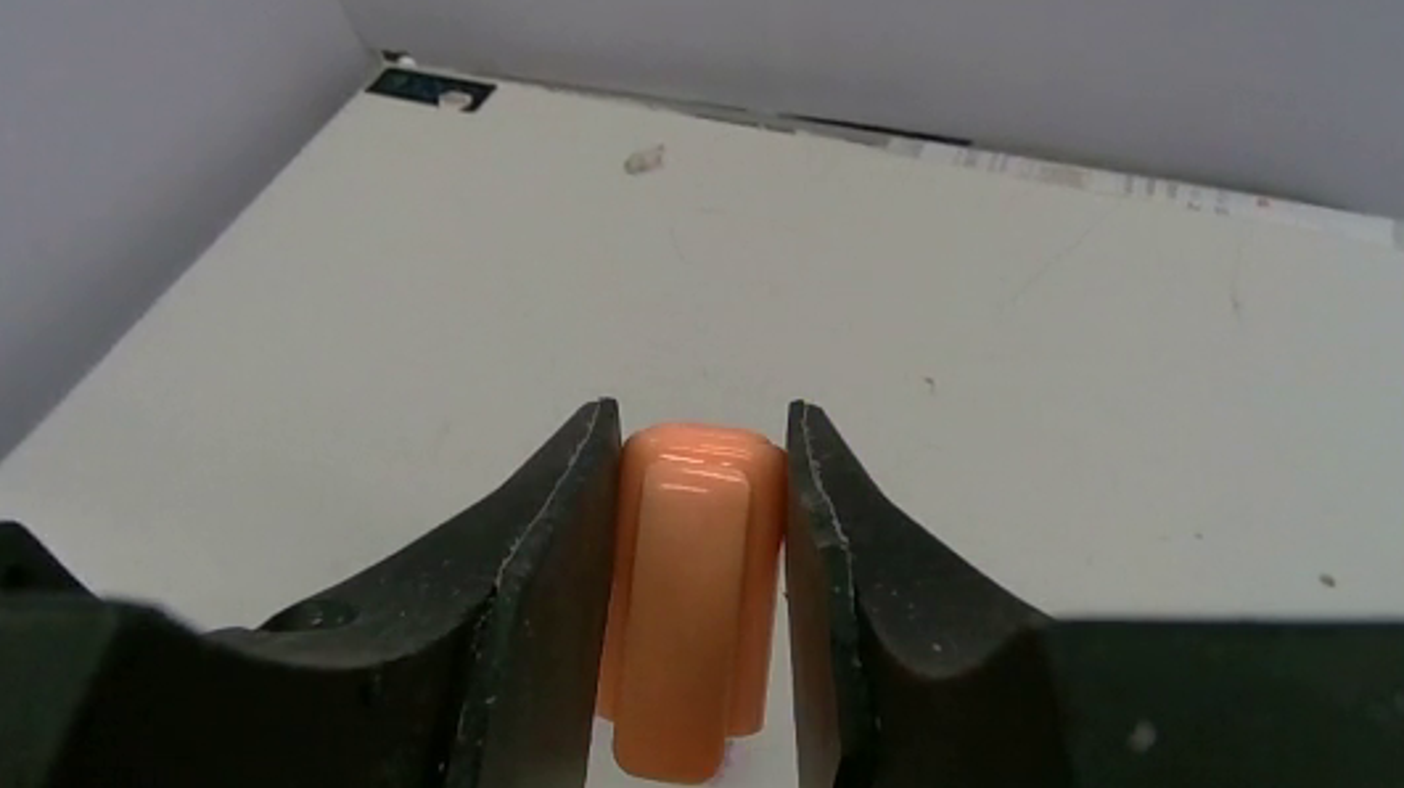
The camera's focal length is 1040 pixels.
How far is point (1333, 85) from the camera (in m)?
0.561
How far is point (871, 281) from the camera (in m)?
0.612
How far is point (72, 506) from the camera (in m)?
0.588
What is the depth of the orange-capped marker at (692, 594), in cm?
13.1
